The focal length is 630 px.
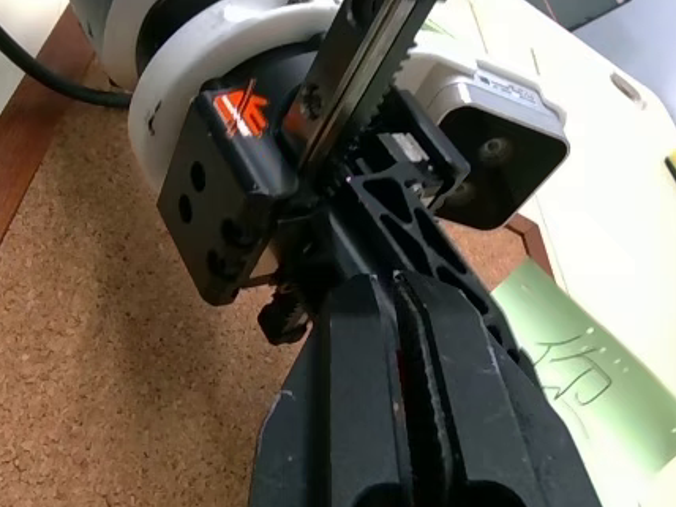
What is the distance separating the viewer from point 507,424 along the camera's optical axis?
64mm

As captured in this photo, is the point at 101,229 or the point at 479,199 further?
the point at 101,229

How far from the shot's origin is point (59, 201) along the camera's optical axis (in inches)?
7.70

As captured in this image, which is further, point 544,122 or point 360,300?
point 544,122

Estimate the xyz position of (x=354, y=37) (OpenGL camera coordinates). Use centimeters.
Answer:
(0.3, 3.3, -9.4)

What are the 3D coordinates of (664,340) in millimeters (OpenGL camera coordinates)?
(221, -59, -421)

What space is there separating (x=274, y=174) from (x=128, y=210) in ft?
0.389

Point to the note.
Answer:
(593,371)

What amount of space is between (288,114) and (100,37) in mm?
72

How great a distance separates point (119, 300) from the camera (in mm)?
187

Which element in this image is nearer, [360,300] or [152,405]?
[360,300]

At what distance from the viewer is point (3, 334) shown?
16.1 cm

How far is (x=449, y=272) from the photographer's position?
11.1 cm

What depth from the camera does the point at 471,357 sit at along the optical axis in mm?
71

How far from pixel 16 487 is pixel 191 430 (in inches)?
1.89

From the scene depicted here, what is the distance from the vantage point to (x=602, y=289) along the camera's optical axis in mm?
413

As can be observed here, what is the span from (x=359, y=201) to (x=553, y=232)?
0.338m

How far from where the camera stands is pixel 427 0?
3.56 inches
